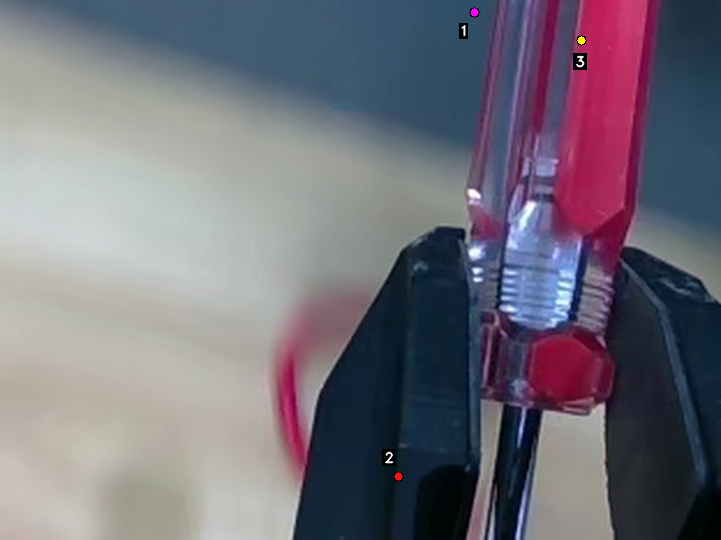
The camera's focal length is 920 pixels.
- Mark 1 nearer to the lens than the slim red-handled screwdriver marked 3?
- Nope
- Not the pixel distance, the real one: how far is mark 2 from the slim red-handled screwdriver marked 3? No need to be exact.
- 62 millimeters
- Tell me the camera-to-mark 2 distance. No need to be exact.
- 81 millimeters
